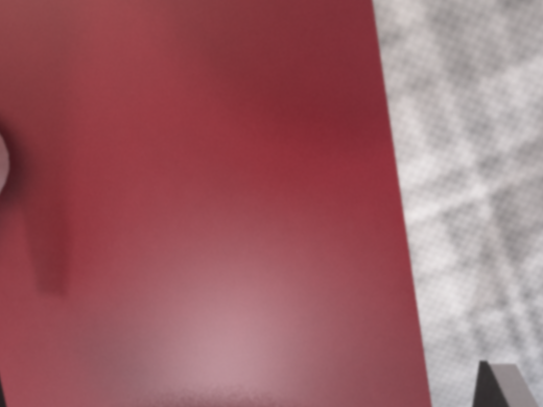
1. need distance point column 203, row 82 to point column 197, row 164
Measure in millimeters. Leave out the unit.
15
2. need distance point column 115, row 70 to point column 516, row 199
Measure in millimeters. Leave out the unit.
75
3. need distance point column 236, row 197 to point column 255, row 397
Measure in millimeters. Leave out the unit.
47
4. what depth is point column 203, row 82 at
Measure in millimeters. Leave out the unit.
99
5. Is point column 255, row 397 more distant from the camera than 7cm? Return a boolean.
true
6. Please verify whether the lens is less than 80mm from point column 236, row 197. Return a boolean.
false
